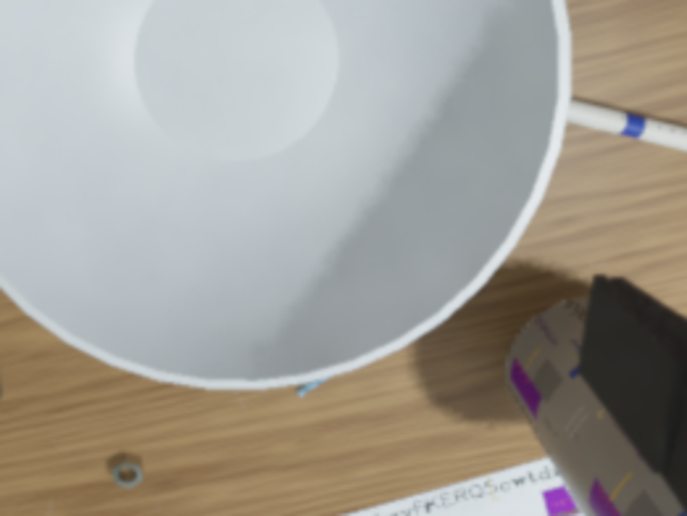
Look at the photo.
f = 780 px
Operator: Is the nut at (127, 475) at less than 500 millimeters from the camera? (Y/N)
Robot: Y.
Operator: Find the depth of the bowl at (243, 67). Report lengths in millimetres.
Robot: I'd say 284 millimeters.
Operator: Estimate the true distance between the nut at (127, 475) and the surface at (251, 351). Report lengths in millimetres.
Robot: Best guess: 129 millimeters.
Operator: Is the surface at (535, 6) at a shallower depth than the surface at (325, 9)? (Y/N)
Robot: Y.
